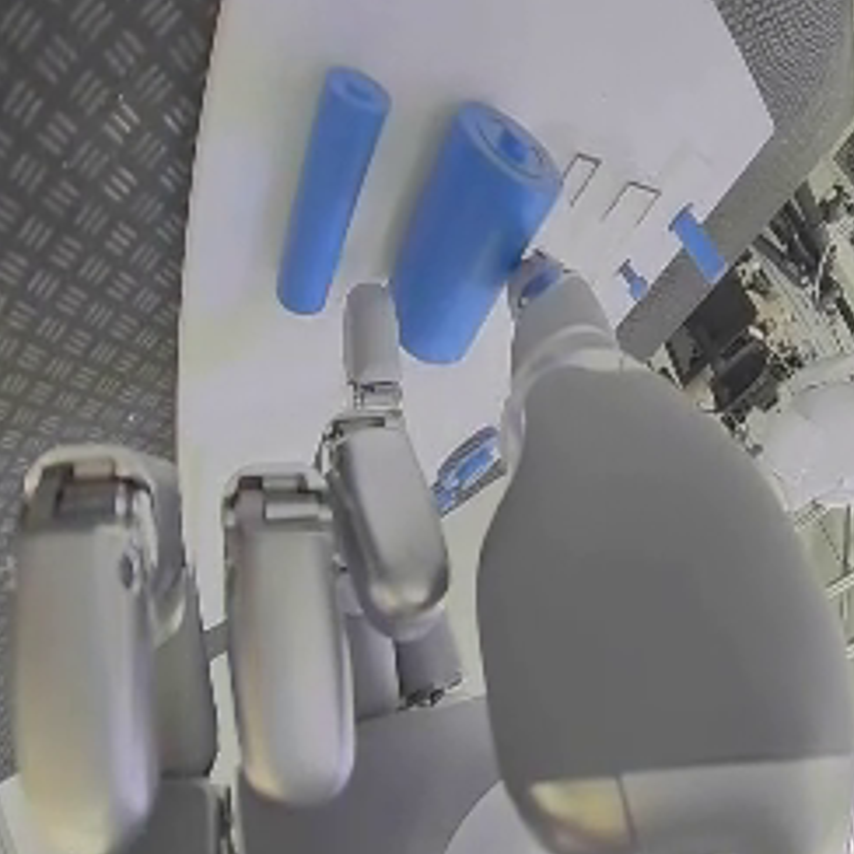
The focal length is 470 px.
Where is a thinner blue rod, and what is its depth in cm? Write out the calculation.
Pixel: (327, 190)
Opposite edges: (288, 310), (363, 73)
Size in the image = √((363 − 288)² + (310 − 73)²) = 249 px
Actual size ≈ 5.0 cm
Depth = focal length × actual size ÷ size in the image = 470 × 5.0 ÷ 249 = 9.4 cm
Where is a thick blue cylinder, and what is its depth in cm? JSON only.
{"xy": [467, 229], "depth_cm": 11.7}
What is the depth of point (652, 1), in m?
0.13
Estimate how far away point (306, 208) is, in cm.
9.6
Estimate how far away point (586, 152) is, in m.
0.17
